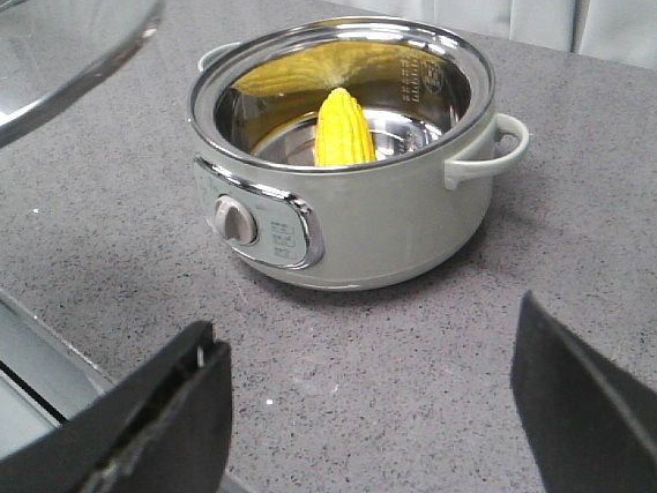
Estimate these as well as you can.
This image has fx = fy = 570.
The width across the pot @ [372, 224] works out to 0.240 meters.
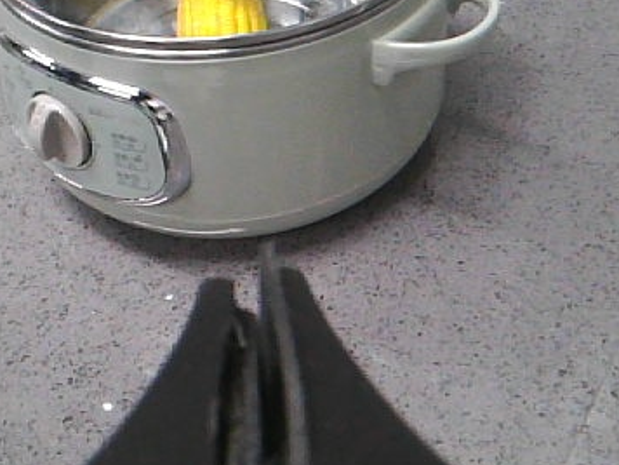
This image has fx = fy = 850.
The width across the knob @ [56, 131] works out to 0.038 meters.
